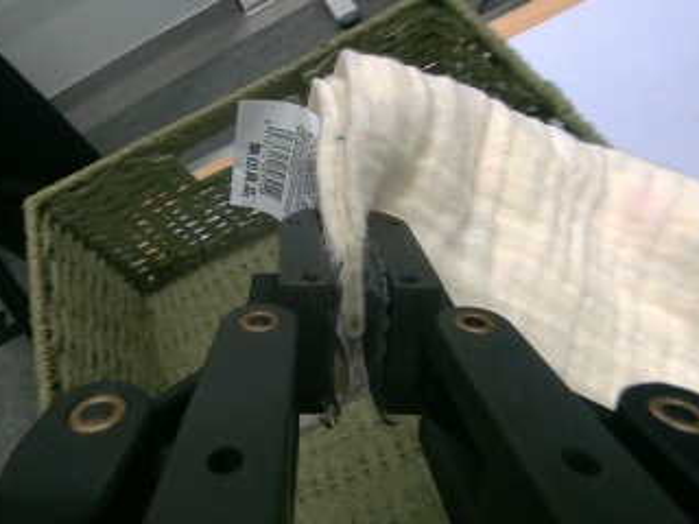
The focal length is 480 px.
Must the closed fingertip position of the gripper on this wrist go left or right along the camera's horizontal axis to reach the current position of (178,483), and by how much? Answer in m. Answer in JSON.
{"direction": "left", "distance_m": 0.018}

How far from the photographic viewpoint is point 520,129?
0.150m

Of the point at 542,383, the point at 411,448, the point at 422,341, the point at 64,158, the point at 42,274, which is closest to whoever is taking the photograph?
the point at 542,383

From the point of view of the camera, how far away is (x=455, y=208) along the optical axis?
0.135 m

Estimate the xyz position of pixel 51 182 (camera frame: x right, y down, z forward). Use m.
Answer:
(-0.736, -0.197, 1.107)

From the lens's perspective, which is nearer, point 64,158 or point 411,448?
point 411,448

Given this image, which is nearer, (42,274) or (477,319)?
(477,319)

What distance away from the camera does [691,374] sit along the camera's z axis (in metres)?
0.129

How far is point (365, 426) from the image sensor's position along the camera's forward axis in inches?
10.75

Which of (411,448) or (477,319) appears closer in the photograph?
(477,319)

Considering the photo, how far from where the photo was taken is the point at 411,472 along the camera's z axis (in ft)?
0.848

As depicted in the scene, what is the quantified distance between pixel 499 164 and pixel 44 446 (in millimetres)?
132

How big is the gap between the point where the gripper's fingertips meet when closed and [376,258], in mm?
18

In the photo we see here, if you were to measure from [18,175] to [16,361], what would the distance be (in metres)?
0.451

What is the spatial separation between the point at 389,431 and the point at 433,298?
20.7cm

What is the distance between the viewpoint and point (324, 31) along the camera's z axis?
56.97 inches

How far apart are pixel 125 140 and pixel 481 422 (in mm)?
1616

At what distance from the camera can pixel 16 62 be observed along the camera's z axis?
1.322 metres

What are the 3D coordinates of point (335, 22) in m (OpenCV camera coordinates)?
(-0.045, -0.734, 1.452)

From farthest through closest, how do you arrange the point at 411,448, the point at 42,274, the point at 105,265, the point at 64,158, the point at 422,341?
1. the point at 64,158
2. the point at 105,265
3. the point at 411,448
4. the point at 42,274
5. the point at 422,341

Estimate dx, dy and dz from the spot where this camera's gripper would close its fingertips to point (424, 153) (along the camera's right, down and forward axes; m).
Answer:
(0.021, -0.032, 0.022)

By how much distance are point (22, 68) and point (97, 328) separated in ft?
4.946

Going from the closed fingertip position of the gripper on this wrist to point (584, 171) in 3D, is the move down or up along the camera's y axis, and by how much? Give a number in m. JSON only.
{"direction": "up", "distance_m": 0.029}

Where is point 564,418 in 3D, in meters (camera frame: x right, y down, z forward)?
(0.026, 0.019, 0.059)

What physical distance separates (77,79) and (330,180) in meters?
1.685

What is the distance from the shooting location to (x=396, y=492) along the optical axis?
10.08 inches

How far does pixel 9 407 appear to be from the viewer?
103.4cm
